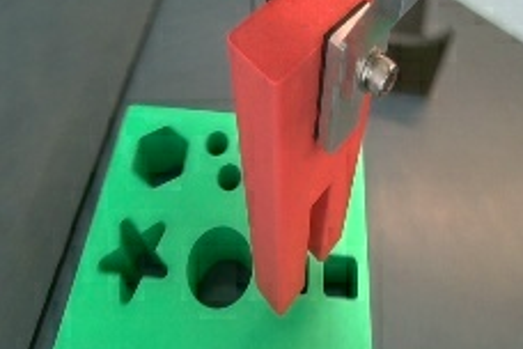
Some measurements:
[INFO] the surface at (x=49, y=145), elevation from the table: 38 mm
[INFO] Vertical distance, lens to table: 318 mm
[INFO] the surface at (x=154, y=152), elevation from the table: 27 mm
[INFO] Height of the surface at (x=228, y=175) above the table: 39 mm
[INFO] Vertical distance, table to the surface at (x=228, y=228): 47 mm
